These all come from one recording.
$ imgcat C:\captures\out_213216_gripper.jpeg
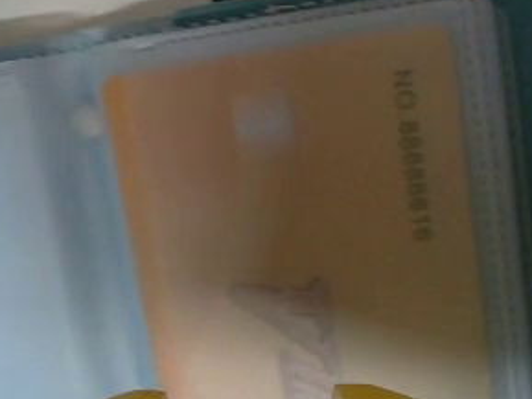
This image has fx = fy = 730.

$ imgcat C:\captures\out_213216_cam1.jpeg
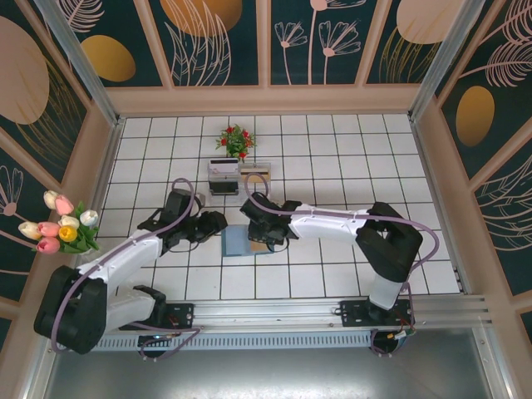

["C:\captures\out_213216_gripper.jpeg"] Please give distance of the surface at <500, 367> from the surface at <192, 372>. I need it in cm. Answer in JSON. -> {"result_cm": 4.9}
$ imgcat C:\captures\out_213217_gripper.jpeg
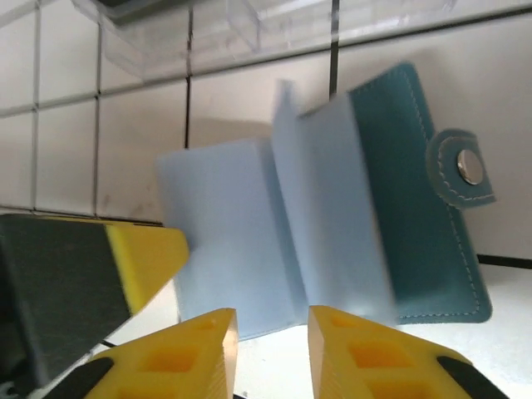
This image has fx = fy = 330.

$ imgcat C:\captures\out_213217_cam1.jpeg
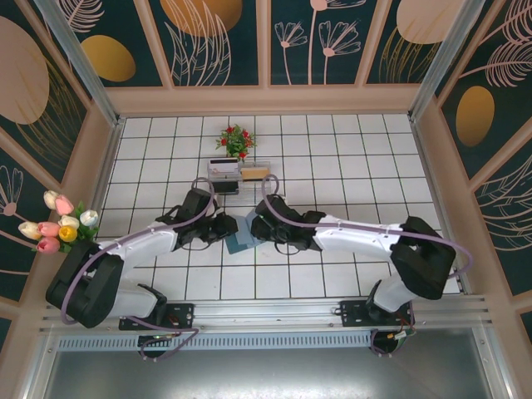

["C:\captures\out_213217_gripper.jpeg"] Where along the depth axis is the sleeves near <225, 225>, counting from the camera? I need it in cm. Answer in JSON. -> {"result_cm": 16.8}
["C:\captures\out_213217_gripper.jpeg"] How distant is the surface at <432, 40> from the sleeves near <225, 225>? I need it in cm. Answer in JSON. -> {"result_cm": 12.8}
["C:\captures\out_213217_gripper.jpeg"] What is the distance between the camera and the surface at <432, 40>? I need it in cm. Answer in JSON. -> {"result_cm": 14.5}
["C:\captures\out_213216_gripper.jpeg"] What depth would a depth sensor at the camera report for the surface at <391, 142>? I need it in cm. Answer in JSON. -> {"result_cm": 10.4}
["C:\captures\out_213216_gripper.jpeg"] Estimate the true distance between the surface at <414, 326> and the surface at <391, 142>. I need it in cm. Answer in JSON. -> {"result_cm": 2.8}
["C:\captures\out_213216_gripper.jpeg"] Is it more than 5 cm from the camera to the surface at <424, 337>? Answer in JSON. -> {"result": true}
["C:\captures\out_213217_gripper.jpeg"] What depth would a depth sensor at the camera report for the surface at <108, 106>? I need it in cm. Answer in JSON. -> {"result_cm": 26.0}
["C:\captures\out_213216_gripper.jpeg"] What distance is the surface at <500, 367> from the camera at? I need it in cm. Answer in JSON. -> {"result_cm": 10.8}
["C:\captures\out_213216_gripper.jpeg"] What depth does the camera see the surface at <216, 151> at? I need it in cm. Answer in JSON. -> {"result_cm": 11.1}
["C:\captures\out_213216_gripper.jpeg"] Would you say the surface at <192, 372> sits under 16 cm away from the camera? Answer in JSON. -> {"result": true}
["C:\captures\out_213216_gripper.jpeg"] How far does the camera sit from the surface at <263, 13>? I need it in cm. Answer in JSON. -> {"result_cm": 10.8}
